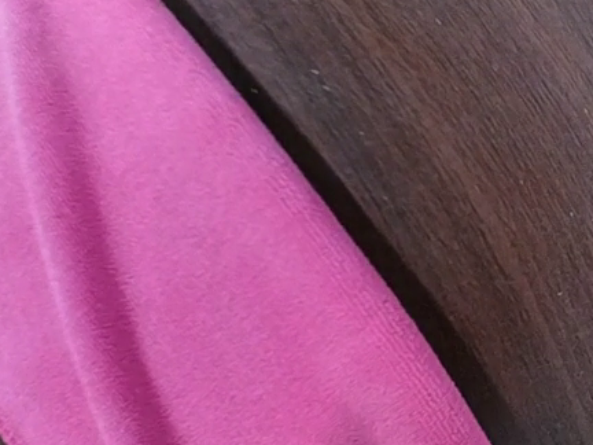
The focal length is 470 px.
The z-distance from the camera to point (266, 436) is 0.115 metres.
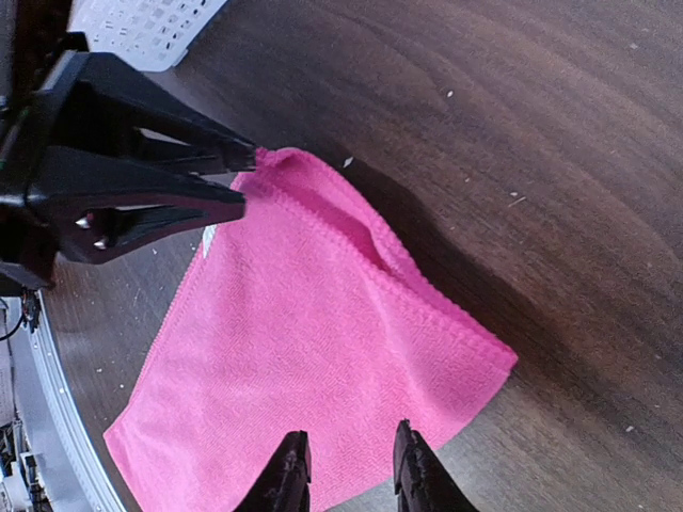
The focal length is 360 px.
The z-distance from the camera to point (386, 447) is 0.128 metres.
